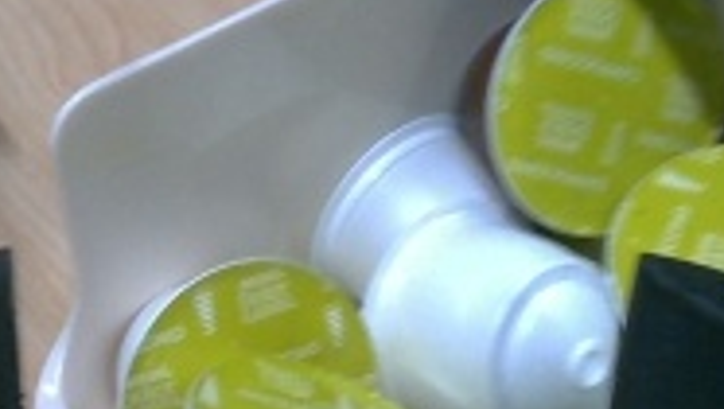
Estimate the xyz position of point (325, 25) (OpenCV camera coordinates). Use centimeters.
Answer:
(-0.7, -3.3, 15.8)

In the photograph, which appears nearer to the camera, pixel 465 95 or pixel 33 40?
pixel 465 95

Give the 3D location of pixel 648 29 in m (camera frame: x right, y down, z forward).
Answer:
(0.054, -0.034, 0.178)

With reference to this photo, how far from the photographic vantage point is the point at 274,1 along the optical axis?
147mm

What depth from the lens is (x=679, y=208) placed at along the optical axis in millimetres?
173

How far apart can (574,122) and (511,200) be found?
0.020 meters

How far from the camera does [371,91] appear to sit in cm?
17.8

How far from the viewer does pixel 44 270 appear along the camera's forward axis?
0.818 ft

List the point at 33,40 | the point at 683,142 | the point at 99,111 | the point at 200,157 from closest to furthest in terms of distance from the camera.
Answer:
the point at 99,111
the point at 200,157
the point at 683,142
the point at 33,40

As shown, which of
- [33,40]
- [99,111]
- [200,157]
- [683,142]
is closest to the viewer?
[99,111]

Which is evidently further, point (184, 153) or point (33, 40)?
point (33, 40)

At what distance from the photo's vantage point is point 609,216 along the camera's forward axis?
0.180m

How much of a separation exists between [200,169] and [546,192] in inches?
2.70

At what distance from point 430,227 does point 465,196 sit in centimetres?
1.4

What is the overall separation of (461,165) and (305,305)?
51 millimetres

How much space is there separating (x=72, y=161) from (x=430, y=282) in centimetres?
7.0

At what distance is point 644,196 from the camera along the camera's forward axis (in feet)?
0.575

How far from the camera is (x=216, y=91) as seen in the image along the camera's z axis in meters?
0.149

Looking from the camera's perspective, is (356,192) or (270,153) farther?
(356,192)

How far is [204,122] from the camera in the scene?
152 mm

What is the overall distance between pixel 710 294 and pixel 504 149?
0.082 metres

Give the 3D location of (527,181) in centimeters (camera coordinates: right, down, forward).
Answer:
(3.1, -0.4, 17.4)

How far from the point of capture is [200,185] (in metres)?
0.160
